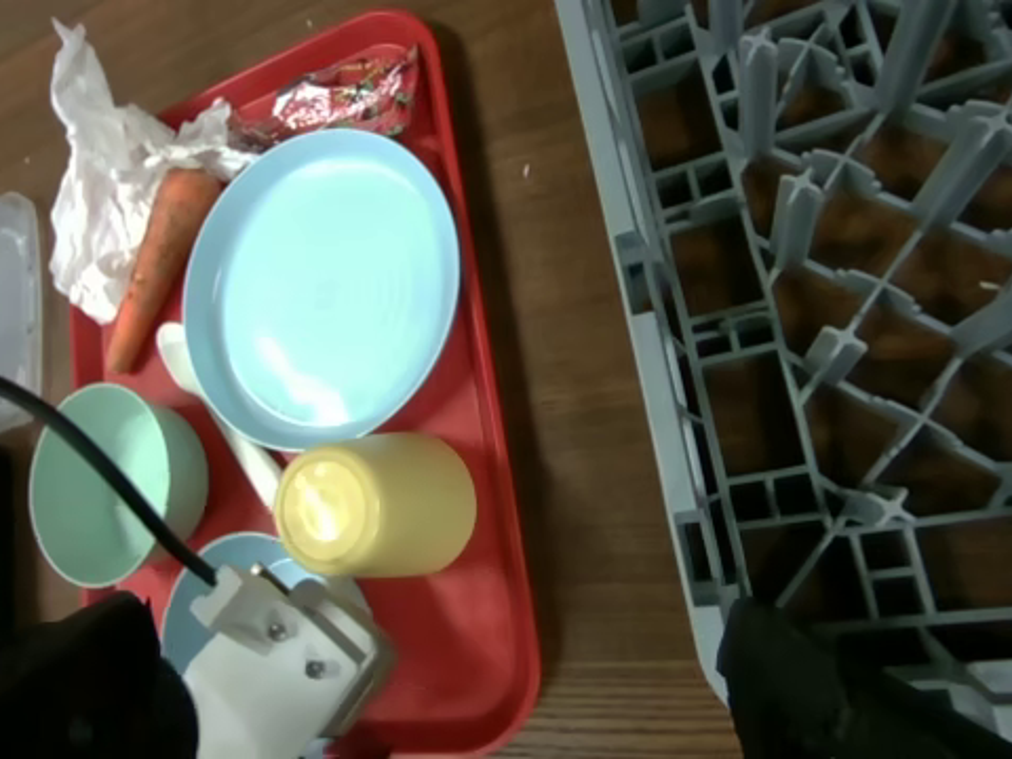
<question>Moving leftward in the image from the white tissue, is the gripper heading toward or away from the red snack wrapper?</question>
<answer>Away from.</answer>
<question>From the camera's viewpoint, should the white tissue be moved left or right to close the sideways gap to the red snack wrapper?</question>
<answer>Right.</answer>
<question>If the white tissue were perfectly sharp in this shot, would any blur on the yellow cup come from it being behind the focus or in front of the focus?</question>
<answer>In front of the focus.</answer>
